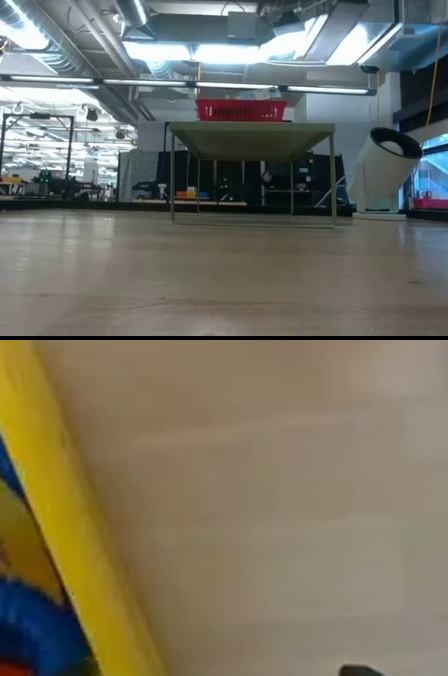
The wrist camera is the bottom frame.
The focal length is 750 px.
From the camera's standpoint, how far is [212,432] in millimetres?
165

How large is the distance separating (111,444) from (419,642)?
0.277 ft

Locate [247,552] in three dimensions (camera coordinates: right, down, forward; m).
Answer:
(0.005, 0.010, 0.172)

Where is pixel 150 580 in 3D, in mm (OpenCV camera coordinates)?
(-18, 17, 175)

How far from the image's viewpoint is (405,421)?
0.163 metres

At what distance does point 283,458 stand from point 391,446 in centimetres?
2.3

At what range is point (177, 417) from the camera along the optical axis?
0.538 ft

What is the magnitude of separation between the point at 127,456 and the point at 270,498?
33 millimetres

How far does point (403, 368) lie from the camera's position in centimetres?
16.0

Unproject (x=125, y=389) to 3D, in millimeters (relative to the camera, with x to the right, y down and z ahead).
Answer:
(-22, -26, 163)

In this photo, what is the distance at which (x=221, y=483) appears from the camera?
0.168m

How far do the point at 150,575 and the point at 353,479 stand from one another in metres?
0.051

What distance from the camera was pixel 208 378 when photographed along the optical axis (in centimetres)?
16.2

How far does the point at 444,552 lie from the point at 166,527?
0.204 feet

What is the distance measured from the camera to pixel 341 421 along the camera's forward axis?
16.3 centimetres

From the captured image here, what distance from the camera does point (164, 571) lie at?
0.174 meters

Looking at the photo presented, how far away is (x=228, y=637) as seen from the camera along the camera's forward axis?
17.8 centimetres

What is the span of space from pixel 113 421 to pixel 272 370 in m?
0.036
